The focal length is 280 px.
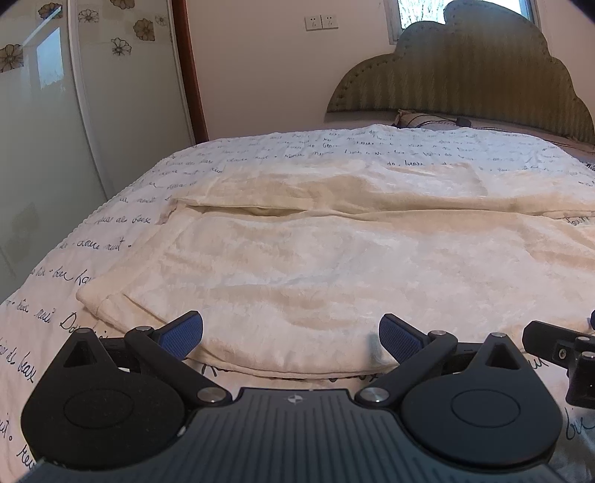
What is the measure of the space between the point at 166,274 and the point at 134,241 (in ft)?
0.34

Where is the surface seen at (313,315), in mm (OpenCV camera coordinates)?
(15, 48, 200)

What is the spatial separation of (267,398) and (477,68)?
1.84m

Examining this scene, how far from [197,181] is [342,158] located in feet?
0.92

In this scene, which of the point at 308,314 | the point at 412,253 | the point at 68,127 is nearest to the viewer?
the point at 308,314

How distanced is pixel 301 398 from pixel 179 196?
41.8 centimetres

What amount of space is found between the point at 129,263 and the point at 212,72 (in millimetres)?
1547

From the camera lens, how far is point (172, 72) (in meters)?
1.23

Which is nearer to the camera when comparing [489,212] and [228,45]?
[489,212]

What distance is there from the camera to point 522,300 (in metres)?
0.18

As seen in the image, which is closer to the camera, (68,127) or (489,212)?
(489,212)

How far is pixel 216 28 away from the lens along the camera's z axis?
1.19 meters

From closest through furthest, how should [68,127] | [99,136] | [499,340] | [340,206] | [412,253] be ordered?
[499,340], [412,253], [340,206], [68,127], [99,136]

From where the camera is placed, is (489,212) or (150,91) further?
(150,91)

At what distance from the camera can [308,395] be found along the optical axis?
6.2 cm

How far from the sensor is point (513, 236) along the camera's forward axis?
23.6cm

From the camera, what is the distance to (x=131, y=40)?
830mm

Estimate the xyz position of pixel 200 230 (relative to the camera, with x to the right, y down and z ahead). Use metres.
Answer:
(-0.117, -0.025, 0.337)

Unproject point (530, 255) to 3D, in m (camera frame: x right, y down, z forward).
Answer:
(0.256, 0.005, 0.218)

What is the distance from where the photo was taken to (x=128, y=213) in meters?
0.40

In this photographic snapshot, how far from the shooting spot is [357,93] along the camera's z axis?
4.332 ft

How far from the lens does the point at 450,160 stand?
1.570ft

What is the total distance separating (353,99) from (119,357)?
157.8cm
